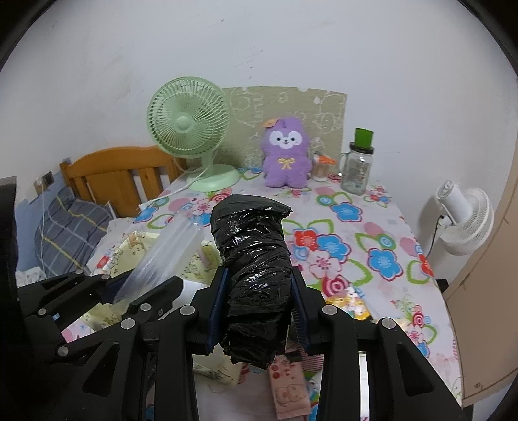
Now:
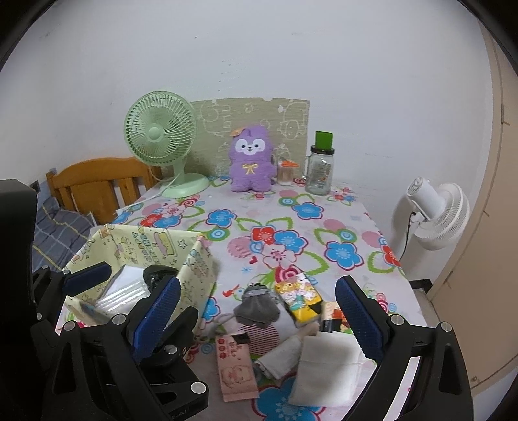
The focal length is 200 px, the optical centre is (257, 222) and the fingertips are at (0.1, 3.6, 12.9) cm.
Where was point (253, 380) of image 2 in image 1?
[307, 397]
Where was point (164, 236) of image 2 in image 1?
[209, 250]
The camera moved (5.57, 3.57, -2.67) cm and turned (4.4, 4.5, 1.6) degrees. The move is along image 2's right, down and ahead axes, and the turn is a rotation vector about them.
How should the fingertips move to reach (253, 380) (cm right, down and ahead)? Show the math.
In image 1: (307, 397)
Lens distortion: too large to triangulate
Depth by eye ≈ 17.4 cm
Right of the camera ≈ -0.4 cm
Down from the camera ≈ 17.9 cm
From the fingertips = (right, down, depth) − fingertips = (-0.4, 17.9, 17.4) − (0.1, 3.6, 12.9) = (-0.5, 14.3, 4.5) cm
Between the fingers? no
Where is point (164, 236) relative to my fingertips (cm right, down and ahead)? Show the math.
In image 1: (209, 250)
Lens distortion: small
With the camera's turn undone = (209, 250) rotated by (-4.4, -4.5, -1.6) degrees = (192, 268)
Parallax in y = 268 − 236 = 32 px
Pixels from centre = 268 − 222 = 46 px
Depth = (focal length × move down − pixels from centre × move ahead) ÷ parallax = (200 × 3.57 − 46 × (-2.67)) ÷ 32 = (714 − (-122.82)) ÷ 32 = 836.82 ÷ 32 = 26.2 cm
Right of the camera ≈ -13.2 cm
Down from the camera ≈ 2.1 cm
From the fingertips = (right, down, depth) − fingertips = (-13.2, 2.1, 26.2) − (0.1, 3.6, 12.9) = (-13.3, -1.5, 13.3) cm
Between the fingers? no
